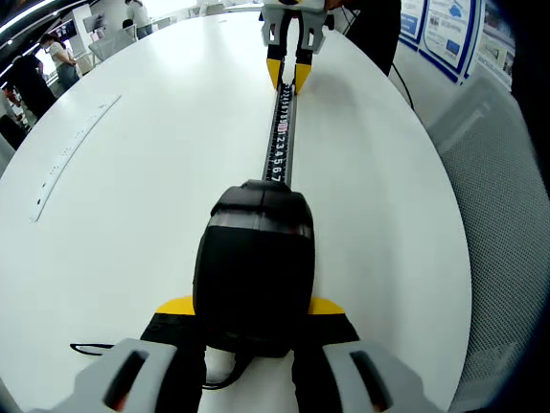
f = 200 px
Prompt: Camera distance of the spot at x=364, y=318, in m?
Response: 0.127

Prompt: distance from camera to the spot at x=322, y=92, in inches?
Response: 10.7

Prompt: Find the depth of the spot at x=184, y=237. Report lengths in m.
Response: 0.151

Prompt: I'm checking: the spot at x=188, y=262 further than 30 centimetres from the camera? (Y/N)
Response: N

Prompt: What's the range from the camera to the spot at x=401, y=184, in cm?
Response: 19.1

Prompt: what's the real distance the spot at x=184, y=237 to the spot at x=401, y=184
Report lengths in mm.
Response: 223

